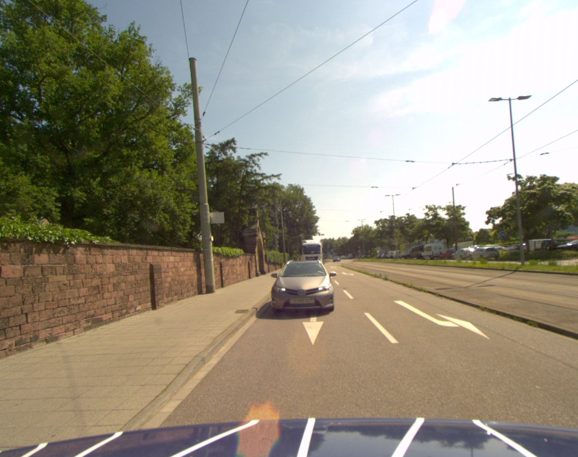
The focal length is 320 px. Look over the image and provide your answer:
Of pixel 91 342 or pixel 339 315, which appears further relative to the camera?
pixel 339 315

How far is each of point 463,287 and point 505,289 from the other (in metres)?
1.75

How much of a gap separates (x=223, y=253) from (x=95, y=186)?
9225mm

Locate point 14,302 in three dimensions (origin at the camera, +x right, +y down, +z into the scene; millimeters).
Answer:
(-4593, 1277, 5697)

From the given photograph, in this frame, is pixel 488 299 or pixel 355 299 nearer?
pixel 488 299

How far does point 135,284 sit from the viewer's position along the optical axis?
9.29m

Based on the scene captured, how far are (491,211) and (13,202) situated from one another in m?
39.4

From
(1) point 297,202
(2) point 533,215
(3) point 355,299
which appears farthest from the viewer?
(1) point 297,202

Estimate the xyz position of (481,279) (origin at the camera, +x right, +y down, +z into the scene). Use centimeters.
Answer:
(977, 259, 1541)

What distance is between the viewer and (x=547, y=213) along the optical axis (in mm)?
29945

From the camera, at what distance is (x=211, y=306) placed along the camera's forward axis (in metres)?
11.0

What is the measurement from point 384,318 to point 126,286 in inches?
274

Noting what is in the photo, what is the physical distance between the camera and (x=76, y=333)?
6924mm

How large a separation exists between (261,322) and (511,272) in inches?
624

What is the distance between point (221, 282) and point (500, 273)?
15622 millimetres

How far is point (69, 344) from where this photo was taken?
6669 millimetres

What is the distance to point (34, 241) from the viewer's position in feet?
20.4

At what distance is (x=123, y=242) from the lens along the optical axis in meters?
18.6

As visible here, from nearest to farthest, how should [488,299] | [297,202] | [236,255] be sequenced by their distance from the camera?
[488,299], [236,255], [297,202]

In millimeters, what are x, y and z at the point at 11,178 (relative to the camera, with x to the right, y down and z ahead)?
(-11494, -1978, 14575)

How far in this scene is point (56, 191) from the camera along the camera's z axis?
17181 mm

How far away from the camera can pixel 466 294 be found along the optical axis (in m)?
11.2

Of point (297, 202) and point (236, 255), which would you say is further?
point (297, 202)
